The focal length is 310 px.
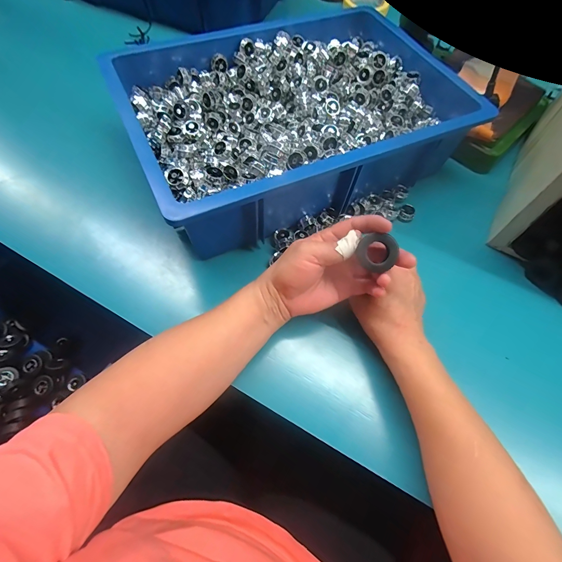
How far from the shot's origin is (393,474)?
0.283m

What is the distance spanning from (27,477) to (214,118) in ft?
1.448

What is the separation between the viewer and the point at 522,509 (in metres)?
0.209

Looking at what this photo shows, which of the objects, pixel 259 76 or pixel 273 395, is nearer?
pixel 273 395

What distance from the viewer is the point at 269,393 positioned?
319 millimetres

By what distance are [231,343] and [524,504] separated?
0.252 metres

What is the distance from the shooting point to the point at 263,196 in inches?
12.62

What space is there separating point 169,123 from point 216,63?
5.23 inches

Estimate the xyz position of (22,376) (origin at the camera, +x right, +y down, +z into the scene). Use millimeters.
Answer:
(-448, 166, 541)

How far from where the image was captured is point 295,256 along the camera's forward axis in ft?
0.964

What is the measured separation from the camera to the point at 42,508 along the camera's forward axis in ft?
0.645

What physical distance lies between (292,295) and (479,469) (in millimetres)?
203

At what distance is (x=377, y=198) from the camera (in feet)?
1.465

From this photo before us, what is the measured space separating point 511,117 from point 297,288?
50.1 centimetres

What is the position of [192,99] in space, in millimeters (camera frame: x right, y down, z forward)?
(-128, -262, 447)

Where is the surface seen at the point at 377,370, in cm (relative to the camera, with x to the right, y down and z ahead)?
(10.3, 9.6, 32.9)

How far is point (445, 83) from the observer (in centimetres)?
47.7

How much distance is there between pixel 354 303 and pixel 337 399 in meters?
0.105

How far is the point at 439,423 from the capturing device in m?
0.262

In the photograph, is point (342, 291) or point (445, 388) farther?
point (342, 291)

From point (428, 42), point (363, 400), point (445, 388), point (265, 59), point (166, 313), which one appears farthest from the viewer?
point (428, 42)

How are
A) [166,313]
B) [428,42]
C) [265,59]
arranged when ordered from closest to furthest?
[166,313] < [265,59] < [428,42]

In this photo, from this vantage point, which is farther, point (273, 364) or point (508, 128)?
point (508, 128)
